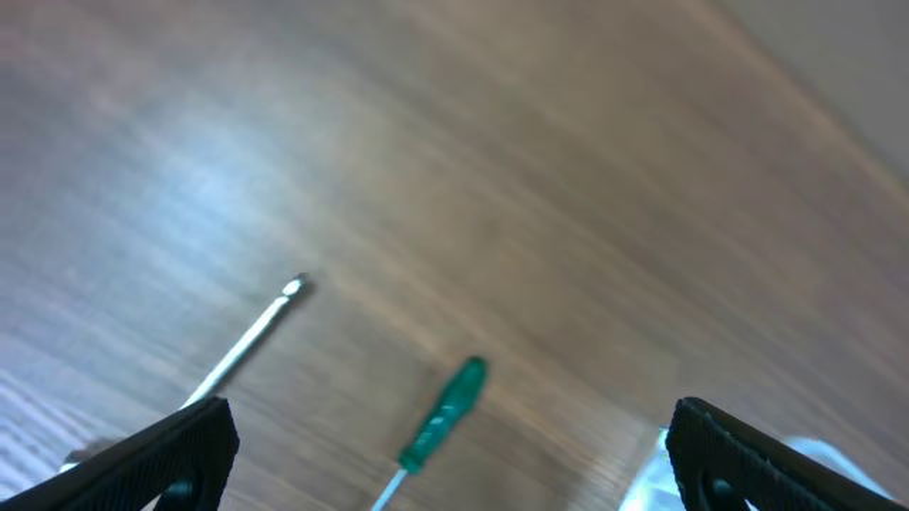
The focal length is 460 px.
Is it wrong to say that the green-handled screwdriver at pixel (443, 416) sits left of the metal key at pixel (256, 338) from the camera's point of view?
yes
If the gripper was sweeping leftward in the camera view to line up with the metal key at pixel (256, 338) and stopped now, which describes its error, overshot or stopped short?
stopped short
